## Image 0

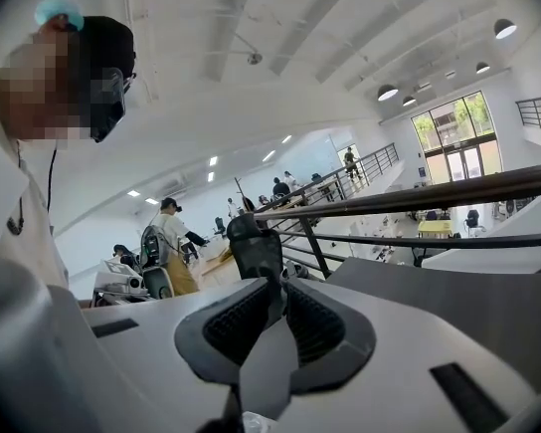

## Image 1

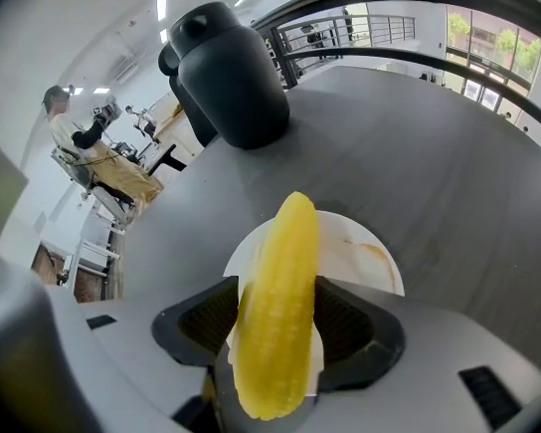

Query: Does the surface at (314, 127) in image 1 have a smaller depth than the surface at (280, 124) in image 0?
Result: yes
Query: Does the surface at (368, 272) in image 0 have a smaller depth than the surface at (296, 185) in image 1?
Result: no
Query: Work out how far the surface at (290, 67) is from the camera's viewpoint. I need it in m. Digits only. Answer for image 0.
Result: 1.98
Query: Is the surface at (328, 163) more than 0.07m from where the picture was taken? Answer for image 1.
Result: yes
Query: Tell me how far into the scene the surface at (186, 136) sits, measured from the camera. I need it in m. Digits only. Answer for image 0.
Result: 1.71
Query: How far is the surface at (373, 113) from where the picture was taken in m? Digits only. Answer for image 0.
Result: 3.49
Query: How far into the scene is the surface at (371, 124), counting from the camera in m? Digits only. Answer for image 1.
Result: 0.16
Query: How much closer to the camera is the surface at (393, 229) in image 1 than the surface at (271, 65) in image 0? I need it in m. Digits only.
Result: 1.73
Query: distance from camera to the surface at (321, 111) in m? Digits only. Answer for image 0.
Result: 2.64
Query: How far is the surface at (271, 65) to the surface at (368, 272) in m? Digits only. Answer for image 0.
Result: 3.09
